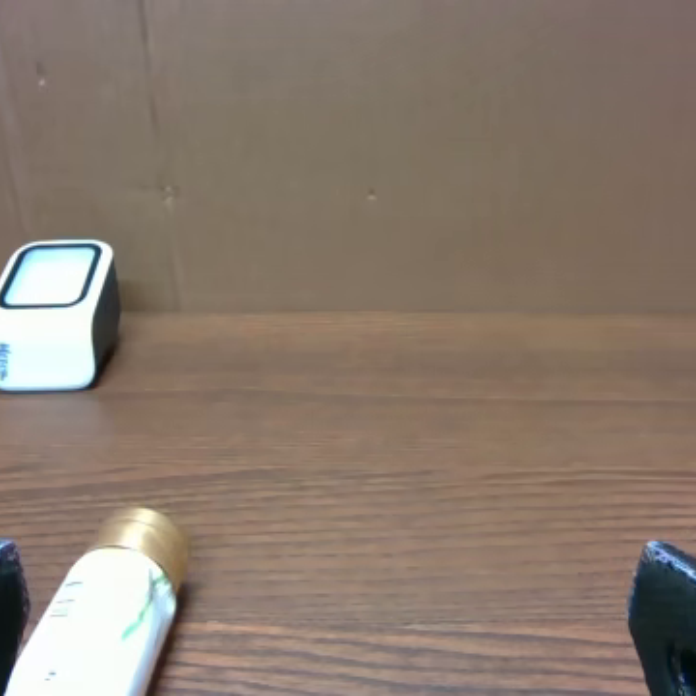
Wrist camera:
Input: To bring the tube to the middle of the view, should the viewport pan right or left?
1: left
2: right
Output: 1
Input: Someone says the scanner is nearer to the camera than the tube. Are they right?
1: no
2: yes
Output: 1
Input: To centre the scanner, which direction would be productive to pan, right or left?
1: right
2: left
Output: 2
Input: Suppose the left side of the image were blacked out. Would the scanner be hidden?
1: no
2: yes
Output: 2
